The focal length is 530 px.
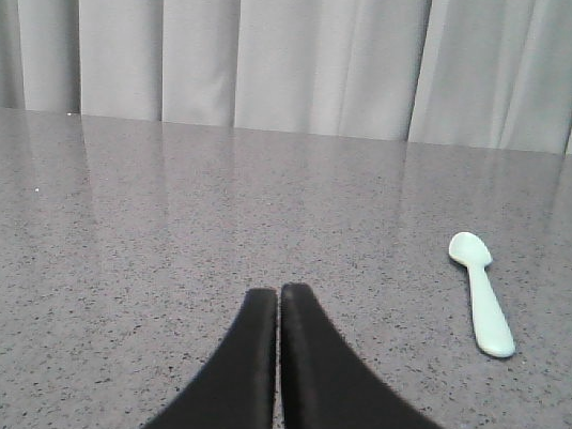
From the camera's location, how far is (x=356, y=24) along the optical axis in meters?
0.76

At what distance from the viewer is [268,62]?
2.609 ft

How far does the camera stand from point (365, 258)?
0.44 m

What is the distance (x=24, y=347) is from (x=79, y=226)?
17.1cm

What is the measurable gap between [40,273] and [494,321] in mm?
314

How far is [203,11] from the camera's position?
2.538ft

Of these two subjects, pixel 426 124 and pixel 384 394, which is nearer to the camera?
pixel 384 394

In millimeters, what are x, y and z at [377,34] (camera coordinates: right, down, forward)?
(132, -258, 761)

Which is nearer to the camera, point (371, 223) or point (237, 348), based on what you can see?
point (237, 348)

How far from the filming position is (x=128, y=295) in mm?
366

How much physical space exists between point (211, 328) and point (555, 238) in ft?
1.12

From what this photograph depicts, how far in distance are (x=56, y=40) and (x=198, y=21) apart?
0.24 metres

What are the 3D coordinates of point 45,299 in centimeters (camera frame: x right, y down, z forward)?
(-16.0, 5.6, 35.7)

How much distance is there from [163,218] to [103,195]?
0.294 feet

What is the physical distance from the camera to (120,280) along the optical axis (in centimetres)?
38.3

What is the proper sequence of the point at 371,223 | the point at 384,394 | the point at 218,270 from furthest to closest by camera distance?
the point at 371,223 > the point at 218,270 > the point at 384,394

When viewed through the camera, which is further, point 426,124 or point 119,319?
point 426,124

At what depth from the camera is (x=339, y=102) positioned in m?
0.81

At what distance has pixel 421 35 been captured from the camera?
76.2cm

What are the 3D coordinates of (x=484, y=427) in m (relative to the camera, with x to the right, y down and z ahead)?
(0.098, 0.105, 0.275)

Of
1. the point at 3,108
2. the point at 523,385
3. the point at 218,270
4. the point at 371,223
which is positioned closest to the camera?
the point at 523,385

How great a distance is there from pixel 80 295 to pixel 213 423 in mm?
321

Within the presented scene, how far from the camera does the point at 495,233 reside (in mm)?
502
